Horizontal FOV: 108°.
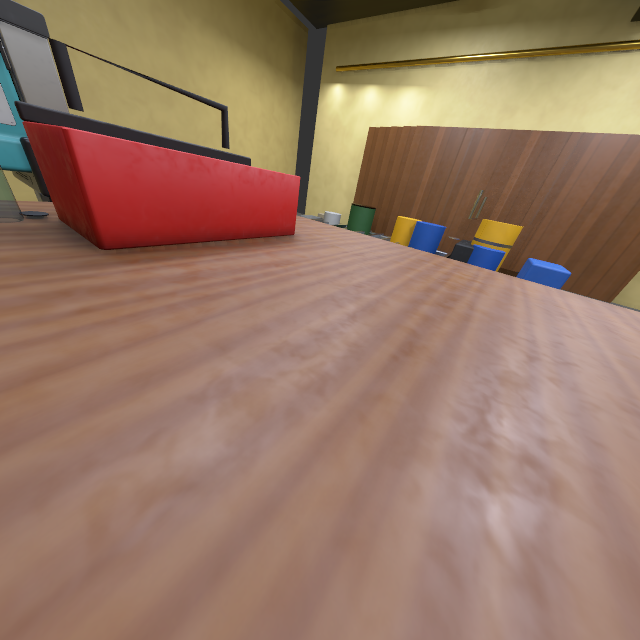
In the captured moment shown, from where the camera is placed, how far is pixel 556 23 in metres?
3.823

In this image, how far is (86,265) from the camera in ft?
1.193

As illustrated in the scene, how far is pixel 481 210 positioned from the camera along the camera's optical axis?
4.591 metres

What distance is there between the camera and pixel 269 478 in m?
0.151

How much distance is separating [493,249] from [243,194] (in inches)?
178.23

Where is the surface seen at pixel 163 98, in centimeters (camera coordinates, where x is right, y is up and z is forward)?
(-306.9, 434.4, 449.9)

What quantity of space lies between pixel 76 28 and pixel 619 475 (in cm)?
677.5

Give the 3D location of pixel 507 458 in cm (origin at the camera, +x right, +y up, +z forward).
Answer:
(15.7, -11.6, 19.2)

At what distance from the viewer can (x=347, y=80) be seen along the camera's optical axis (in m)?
5.836

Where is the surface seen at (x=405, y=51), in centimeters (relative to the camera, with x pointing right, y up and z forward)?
(187.1, 587.5, 502.0)

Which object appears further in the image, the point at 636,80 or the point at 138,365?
the point at 636,80

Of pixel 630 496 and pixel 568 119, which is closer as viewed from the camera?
pixel 630 496

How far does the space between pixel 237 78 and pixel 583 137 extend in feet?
22.859

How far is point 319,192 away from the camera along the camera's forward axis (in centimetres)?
729.3

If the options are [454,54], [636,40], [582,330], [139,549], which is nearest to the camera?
[139,549]

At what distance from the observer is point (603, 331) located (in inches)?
19.41

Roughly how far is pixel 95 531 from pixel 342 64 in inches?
342.01

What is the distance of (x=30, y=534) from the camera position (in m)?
0.113

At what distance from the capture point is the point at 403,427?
201 millimetres

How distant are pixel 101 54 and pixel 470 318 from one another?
6.608 m

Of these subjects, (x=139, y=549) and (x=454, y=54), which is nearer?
(x=139, y=549)

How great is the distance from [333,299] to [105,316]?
1.010 feet

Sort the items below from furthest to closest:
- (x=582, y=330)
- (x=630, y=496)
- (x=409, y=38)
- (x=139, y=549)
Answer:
(x=409, y=38) > (x=582, y=330) > (x=630, y=496) > (x=139, y=549)
